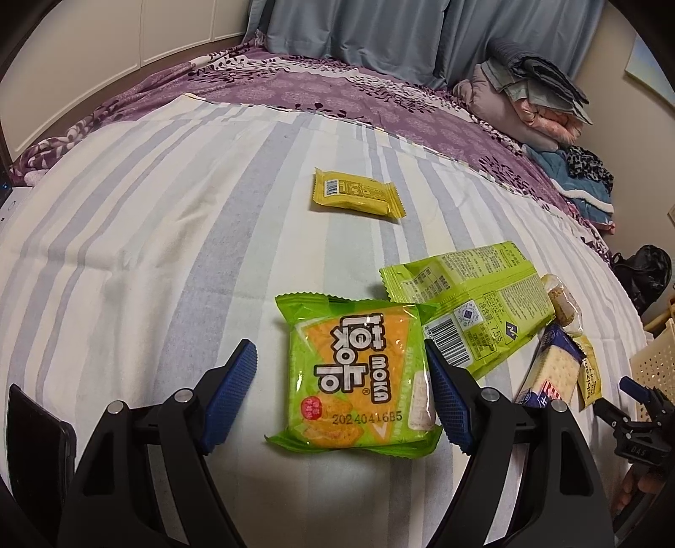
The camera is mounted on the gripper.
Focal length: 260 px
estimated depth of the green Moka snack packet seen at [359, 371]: 10 cm
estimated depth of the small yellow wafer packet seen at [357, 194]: 20 cm
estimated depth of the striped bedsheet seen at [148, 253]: 14 cm
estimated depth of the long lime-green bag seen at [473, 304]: 12 cm
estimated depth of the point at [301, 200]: 20 cm
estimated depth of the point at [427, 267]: 14 cm
